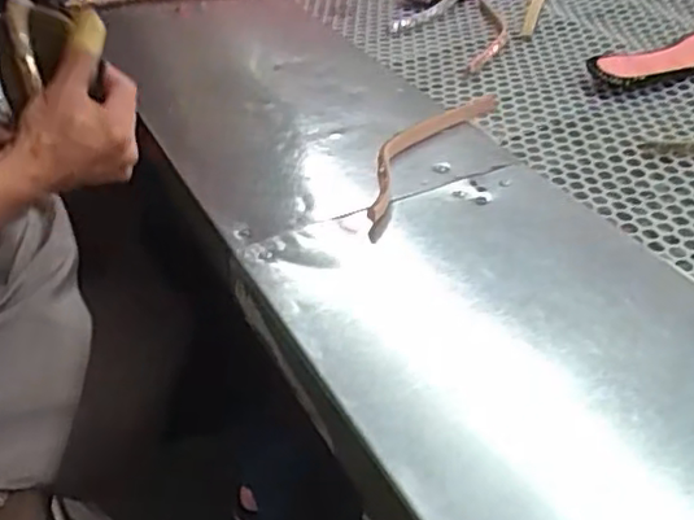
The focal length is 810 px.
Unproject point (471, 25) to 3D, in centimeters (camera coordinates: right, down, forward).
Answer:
(14.1, -26.6, 90.8)

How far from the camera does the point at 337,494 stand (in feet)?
4.138

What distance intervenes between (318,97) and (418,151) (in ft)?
0.413

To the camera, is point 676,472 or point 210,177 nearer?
point 676,472

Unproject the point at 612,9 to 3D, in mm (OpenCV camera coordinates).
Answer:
(303, -285, 910)

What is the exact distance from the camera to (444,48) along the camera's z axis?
2.787ft

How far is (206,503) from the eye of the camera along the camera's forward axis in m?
1.328

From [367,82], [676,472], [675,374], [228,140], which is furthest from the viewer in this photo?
[367,82]

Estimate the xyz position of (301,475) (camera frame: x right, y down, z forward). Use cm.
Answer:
(-7.2, 34.2, 128.4)

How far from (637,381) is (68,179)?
16.87 inches

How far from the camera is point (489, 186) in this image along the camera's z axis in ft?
1.951

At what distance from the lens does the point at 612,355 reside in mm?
436

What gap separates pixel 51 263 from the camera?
72.7 cm

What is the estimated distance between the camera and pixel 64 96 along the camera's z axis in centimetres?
59.1

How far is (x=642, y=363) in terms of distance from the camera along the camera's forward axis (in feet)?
1.413

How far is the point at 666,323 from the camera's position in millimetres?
455

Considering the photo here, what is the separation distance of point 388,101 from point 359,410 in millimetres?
362

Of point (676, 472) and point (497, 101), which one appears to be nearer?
point (676, 472)

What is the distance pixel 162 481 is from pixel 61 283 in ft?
2.263

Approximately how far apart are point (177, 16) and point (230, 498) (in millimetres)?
764

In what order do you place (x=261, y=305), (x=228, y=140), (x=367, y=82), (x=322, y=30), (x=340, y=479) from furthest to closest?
(x=340, y=479) → (x=322, y=30) → (x=367, y=82) → (x=228, y=140) → (x=261, y=305)

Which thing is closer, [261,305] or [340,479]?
[261,305]

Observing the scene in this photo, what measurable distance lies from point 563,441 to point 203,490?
1.022 metres
